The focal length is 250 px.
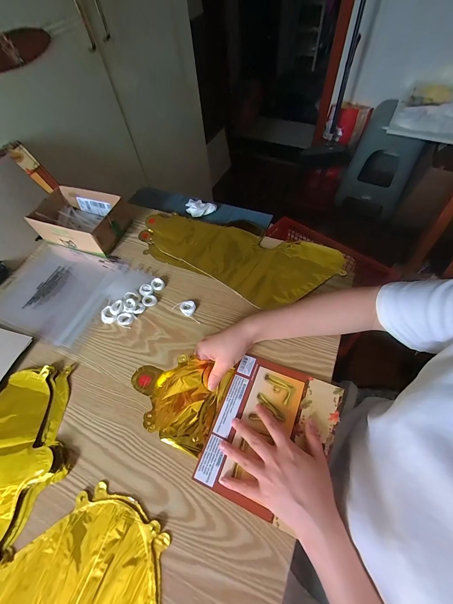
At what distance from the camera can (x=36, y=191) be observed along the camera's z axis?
61.6 centimetres

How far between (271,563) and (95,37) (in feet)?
4.037

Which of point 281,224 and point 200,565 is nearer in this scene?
point 200,565

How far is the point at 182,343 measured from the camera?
1.473ft

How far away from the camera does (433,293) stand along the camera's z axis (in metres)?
0.299

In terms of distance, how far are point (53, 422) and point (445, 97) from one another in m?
2.914

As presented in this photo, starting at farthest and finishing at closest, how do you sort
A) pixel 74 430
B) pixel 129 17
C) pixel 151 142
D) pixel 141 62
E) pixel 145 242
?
pixel 151 142
pixel 141 62
pixel 129 17
pixel 145 242
pixel 74 430

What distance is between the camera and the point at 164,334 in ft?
1.506

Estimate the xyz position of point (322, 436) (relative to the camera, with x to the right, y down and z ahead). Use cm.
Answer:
(13.6, 19.2, 35.5)

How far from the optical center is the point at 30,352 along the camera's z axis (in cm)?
46.4

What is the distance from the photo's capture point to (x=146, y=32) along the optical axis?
2.314ft

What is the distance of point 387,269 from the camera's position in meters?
0.861

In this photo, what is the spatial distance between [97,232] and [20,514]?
479 mm

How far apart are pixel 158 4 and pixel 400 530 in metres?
1.082

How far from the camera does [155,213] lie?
0.639 metres

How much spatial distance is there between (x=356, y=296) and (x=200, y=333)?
0.266 m

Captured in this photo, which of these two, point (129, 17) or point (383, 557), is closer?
point (383, 557)

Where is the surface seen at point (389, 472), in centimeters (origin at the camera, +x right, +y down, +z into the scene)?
(15.2, 15.8, 23.1)

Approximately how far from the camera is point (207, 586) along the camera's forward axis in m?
0.288

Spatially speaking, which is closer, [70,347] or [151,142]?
[70,347]

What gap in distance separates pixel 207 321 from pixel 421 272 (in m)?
0.765

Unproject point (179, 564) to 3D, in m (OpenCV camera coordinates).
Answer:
(-0.056, 0.315, 0.299)

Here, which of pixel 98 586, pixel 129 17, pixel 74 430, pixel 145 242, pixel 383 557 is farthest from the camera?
pixel 129 17
